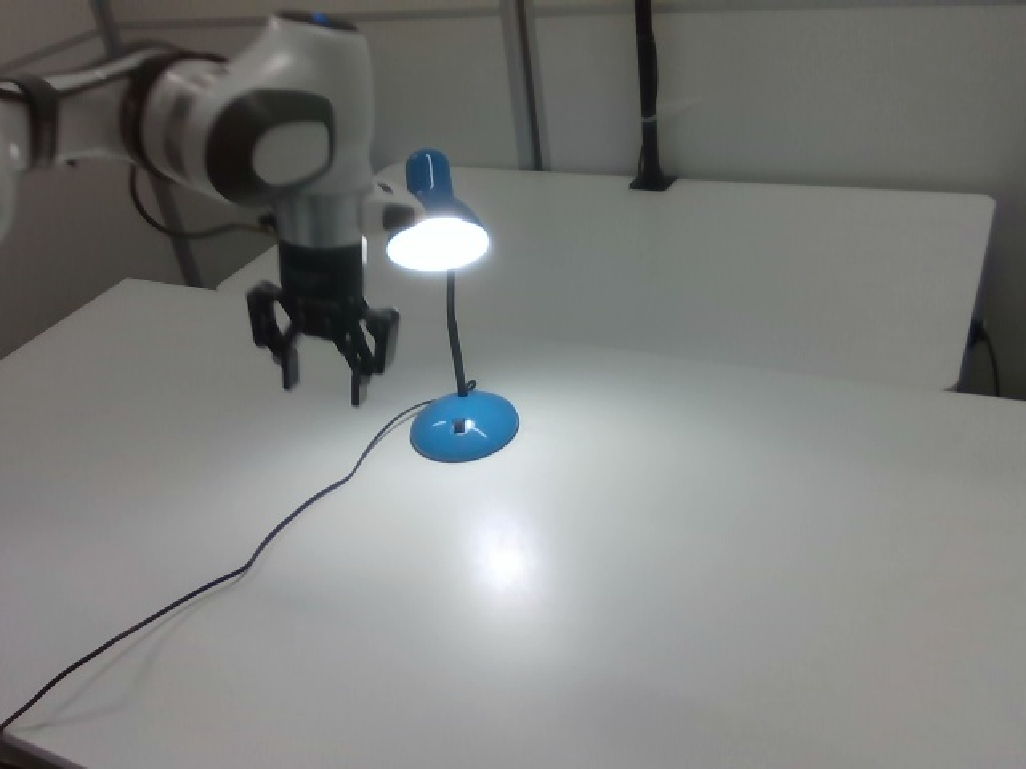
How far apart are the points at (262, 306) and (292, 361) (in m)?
0.06
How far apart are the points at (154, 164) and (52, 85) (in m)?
0.09
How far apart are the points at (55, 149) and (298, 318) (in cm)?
25.3
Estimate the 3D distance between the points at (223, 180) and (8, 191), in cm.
16.3
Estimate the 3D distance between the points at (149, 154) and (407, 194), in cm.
22.0
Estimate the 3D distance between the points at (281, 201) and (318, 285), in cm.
8.1
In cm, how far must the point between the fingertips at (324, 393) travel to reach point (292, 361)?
4.4
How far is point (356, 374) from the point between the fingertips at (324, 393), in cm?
5.8
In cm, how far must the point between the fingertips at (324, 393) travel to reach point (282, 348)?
6.2
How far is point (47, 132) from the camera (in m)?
0.69
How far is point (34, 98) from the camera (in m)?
0.67
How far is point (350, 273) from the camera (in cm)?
85.0
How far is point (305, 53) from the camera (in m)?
0.72
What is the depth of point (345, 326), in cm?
88.4
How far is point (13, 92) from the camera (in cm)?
65.9
